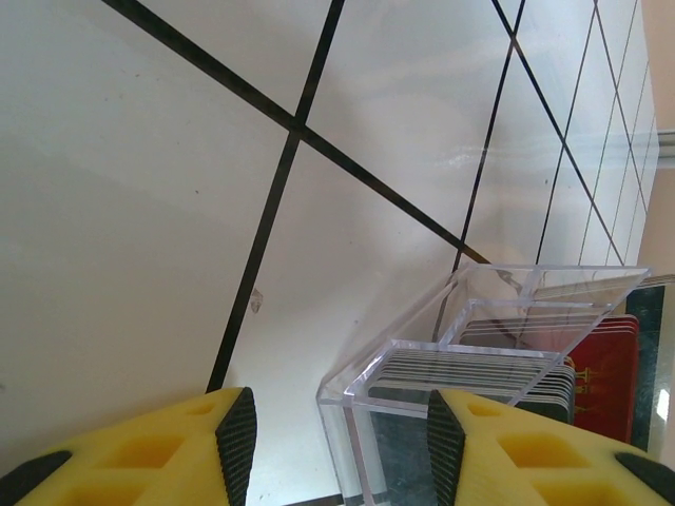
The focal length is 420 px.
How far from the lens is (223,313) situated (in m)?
0.096

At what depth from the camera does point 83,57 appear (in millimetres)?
70

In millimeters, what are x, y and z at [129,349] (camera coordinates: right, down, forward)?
(-40, 18, 81)

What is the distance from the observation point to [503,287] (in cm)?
16.7

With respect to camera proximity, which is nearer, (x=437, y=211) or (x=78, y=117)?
(x=78, y=117)

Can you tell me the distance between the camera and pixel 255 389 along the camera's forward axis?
0.106 m

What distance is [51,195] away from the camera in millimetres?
69

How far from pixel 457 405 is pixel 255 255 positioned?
0.182 feet

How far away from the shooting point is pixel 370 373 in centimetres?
13.2

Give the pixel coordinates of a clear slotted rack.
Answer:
[422,327]

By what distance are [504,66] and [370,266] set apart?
0.122 meters

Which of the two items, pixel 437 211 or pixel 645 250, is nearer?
pixel 437 211

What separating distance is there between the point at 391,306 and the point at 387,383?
1.11 inches

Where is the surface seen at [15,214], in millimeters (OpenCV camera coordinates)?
(-51, -7, 66)

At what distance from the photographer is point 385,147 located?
13.1 cm

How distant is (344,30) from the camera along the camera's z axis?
11.2 cm

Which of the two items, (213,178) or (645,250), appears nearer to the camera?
(213,178)

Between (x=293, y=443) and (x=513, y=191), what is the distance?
0.162m
